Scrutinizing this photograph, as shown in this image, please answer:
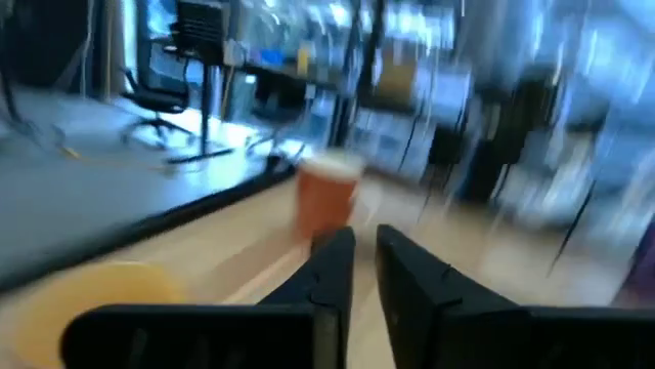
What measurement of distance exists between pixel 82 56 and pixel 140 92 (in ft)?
2.786

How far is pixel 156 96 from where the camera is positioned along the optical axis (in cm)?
335.5

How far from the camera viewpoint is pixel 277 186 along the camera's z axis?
668 mm

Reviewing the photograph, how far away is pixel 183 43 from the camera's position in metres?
3.324

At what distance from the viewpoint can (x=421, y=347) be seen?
0.070 metres

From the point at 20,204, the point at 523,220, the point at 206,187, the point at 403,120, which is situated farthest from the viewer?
the point at 206,187

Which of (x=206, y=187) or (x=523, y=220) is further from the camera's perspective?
(x=206, y=187)

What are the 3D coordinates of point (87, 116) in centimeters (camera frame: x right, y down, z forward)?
(-245.6, -72.1, 331.6)

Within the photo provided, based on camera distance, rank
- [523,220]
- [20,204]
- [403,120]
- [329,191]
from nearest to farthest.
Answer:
[329,191] → [523,220] → [403,120] → [20,204]

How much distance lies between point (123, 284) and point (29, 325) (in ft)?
0.157

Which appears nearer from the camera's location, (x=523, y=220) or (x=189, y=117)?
(x=523, y=220)

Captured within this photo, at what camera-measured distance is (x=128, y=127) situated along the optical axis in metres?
3.045

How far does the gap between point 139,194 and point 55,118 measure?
70.08 inches

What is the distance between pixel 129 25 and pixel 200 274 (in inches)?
172.11

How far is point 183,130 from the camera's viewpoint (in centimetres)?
323.0

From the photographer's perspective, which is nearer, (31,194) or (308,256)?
(308,256)

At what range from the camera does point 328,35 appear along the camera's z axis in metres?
2.983

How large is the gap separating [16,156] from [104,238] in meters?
2.666

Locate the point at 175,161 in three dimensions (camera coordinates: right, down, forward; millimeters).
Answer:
(-1272, -216, 2713)

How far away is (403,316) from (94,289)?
0.689ft

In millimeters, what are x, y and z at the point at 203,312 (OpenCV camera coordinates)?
(-14, 14, 37)

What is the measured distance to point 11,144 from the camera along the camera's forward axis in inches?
94.78

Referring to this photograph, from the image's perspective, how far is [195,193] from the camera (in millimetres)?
2292
